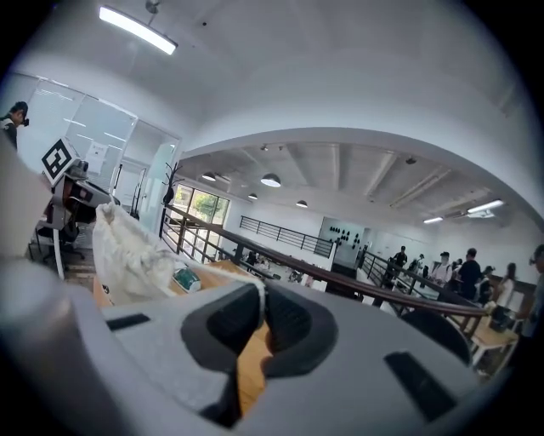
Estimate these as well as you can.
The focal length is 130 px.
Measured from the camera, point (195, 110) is 201.7 centimetres away.
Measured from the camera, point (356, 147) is 273.6 centimetres away.
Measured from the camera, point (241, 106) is 153.6 centimetres away.
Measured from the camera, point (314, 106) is 97.0 centimetres away.
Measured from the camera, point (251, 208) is 806.9 centimetres away.
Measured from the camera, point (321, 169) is 437.5 centimetres away.
